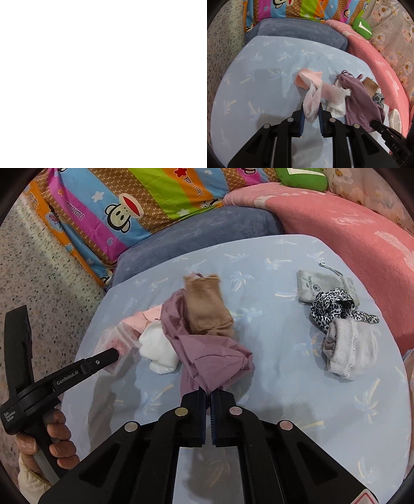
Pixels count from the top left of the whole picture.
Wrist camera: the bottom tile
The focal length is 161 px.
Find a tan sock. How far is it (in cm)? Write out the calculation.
Location: (210, 308)
Edges: (186, 309), (224, 304)
Apparent span = sqrt((224 - 186)^2 + (309 - 304)^2) = 38 px
Actual span ≈ 3.3 cm
Depth = focal length * actual span / apparent span = 161 * 3.3 / 38 = 14.0 cm
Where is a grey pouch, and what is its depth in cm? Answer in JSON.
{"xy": [318, 286], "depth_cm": 19.0}
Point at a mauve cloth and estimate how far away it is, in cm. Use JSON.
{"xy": [207, 359], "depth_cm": 11.8}
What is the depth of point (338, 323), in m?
0.115
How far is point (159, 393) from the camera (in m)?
0.189
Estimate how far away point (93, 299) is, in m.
0.660
